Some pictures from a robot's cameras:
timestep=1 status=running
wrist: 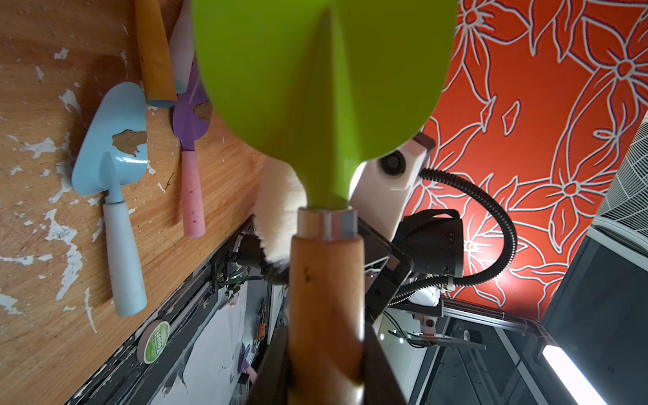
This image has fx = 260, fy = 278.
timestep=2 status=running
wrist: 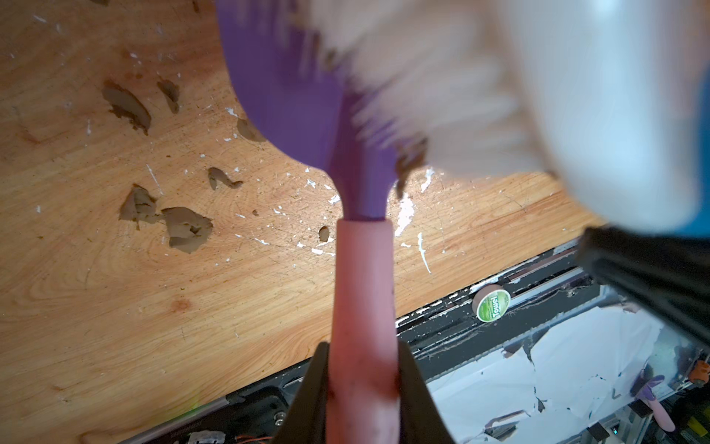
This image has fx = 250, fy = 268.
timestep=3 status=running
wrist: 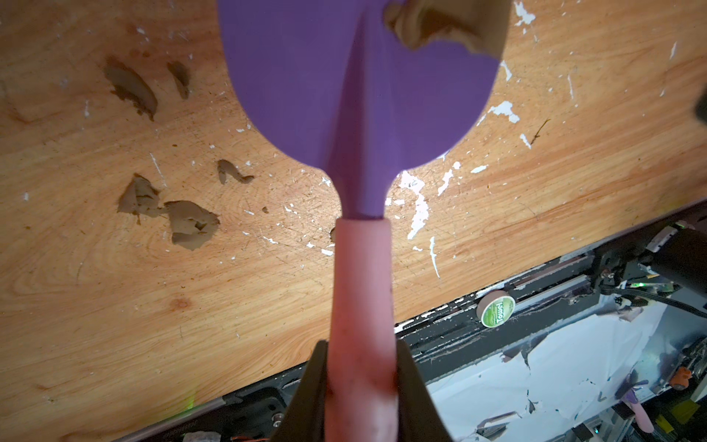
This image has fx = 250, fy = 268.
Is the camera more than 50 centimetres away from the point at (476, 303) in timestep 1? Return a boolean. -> True
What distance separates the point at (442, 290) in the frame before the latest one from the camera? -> 27.9 centimetres
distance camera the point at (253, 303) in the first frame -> 79.2 centimetres
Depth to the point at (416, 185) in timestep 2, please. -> 22.4 centimetres
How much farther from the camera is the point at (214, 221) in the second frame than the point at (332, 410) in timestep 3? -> 13.3 centimetres
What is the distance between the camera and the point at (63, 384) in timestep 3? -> 20.6 centimetres
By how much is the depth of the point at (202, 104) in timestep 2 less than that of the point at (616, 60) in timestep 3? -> 4.1 centimetres
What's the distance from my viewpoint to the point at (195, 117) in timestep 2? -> 16.7 centimetres
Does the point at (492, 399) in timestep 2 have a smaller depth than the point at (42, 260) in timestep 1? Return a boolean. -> False
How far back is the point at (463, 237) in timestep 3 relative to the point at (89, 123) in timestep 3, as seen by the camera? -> 10.2 centimetres
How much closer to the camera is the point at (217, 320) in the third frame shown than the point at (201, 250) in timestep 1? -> 20.8 centimetres
